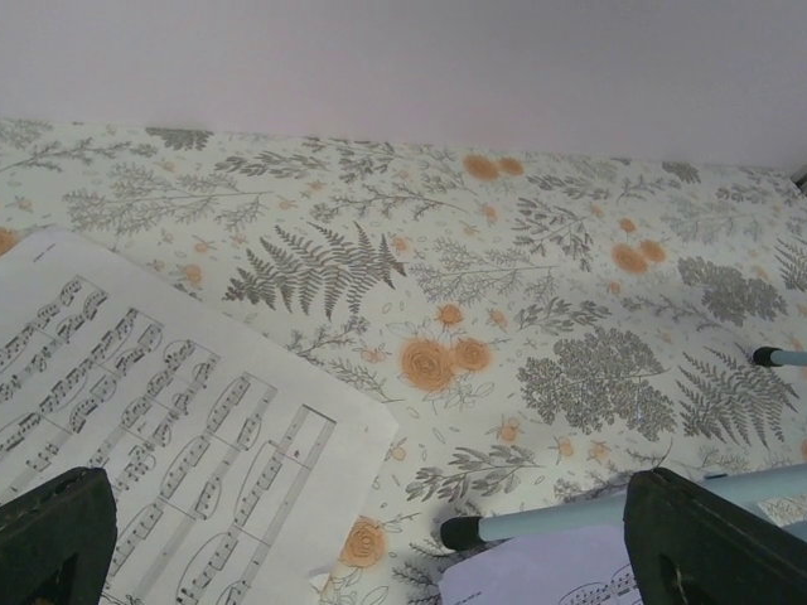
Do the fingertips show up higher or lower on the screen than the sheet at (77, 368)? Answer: lower
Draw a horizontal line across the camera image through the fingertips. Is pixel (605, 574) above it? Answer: no
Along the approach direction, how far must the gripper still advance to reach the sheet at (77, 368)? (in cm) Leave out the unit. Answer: 22.6
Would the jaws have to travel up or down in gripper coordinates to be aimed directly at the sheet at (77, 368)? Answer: down
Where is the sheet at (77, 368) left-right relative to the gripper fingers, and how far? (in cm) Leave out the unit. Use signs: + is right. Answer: -18.8
